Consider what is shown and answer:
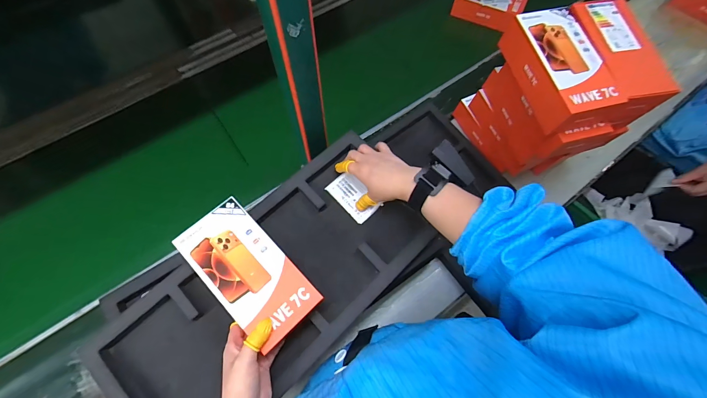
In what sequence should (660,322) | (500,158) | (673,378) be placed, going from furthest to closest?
(500,158) → (660,322) → (673,378)

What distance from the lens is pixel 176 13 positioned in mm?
1106

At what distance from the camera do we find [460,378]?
208mm

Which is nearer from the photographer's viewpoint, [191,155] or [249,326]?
[249,326]

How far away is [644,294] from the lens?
8.70 inches

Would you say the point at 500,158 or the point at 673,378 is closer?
the point at 673,378

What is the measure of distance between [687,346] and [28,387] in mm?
824

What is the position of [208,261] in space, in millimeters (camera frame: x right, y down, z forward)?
(-179, 76, 378)

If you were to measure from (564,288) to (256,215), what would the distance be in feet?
1.269

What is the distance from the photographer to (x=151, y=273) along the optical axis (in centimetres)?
46.5

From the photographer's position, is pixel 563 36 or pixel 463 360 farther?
pixel 563 36

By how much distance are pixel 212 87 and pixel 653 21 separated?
145.4 centimetres

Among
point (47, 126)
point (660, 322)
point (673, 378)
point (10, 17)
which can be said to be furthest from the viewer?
point (10, 17)

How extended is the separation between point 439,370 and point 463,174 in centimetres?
25.8

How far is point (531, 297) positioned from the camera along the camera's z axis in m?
0.254

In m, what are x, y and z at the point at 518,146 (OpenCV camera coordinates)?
(0.301, -0.096, 0.561)

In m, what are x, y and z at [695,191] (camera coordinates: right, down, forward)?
(0.756, -0.018, 0.680)

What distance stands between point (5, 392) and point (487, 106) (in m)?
0.976

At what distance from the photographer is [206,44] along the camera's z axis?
32.70 inches

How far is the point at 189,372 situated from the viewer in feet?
1.334

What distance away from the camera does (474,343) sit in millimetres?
228

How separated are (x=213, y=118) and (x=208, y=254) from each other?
1.428 feet

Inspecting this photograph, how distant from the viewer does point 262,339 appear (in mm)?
343
